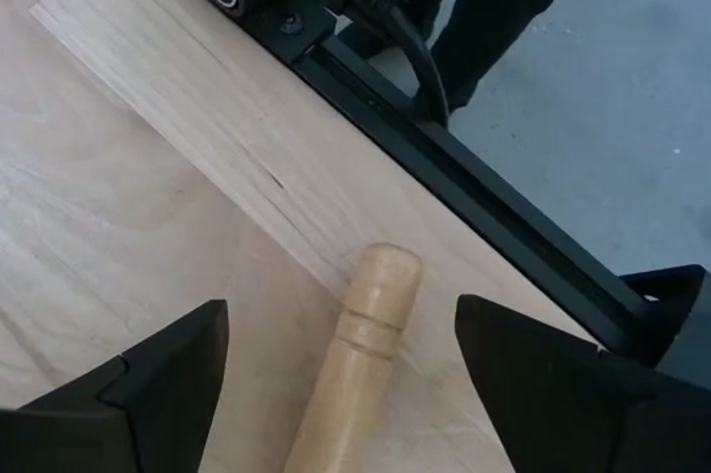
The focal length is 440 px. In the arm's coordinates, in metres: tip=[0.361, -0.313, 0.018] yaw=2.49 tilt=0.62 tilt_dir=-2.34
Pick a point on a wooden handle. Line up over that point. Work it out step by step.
Wooden handle: at (356, 359)
Spot straight below the gripper: (336, 313)
Offset right in the image ≈ 0.004 m
Offset up in the image ≈ -0.012 m
Image right, in the arm's axes = (cos(yaw), sin(yaw)) = (cos(2.49), sin(2.49)) = (-0.795, 0.606)
Image up, in the arm's axes = (-sin(yaw), cos(yaw)) = (-0.606, -0.795)
Move = offset right × image right + offset up × image up = 0.004 × (-0.795, 0.606) + (-0.012) × (-0.606, -0.795) = (0.004, 0.012) m
Target = tip + move = (0.361, -0.313) + (0.004, 0.012) = (0.365, -0.301) m
Distance to move = √(0.004² + 0.012²) = 0.013 m
Lined up already (within 0.02 m)? 0.013 < 0.02, so yes
